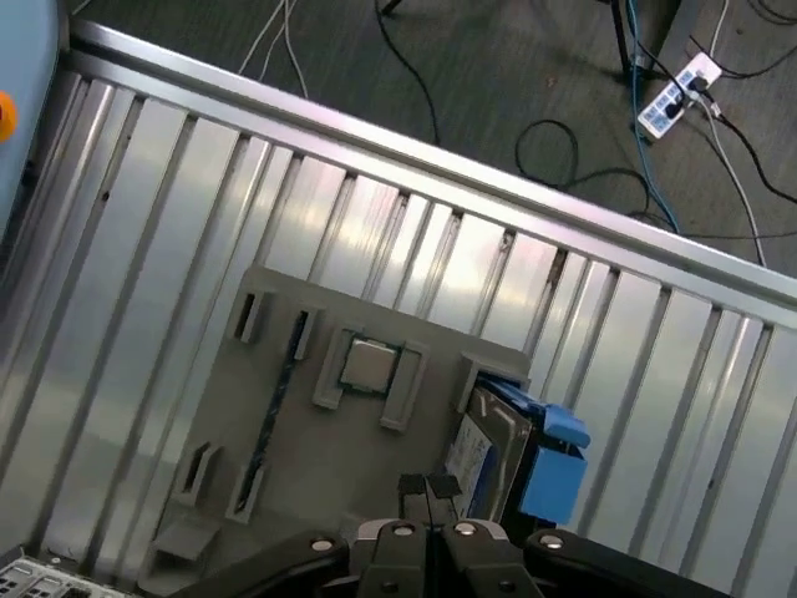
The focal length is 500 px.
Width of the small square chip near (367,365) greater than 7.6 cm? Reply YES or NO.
NO
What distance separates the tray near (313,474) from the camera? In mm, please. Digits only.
335
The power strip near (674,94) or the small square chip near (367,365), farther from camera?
power strip
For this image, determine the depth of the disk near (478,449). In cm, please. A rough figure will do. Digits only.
25
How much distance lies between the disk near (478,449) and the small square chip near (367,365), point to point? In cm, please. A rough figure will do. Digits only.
10
